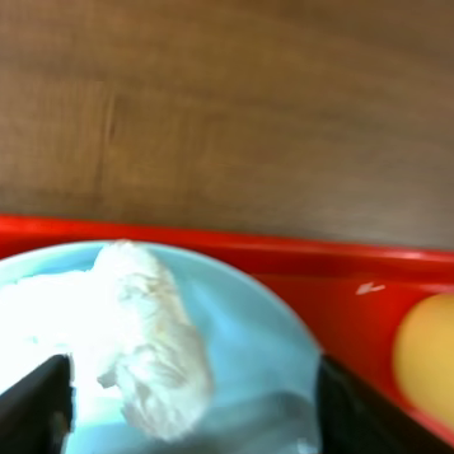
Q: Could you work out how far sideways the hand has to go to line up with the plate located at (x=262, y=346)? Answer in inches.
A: right: 1.0 inches
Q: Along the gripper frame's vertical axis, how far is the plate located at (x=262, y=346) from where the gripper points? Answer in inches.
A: down: 1.2 inches
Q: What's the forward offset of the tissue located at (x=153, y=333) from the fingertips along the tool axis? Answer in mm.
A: 10 millimetres
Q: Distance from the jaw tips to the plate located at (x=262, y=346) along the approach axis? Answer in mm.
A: 44 millimetres
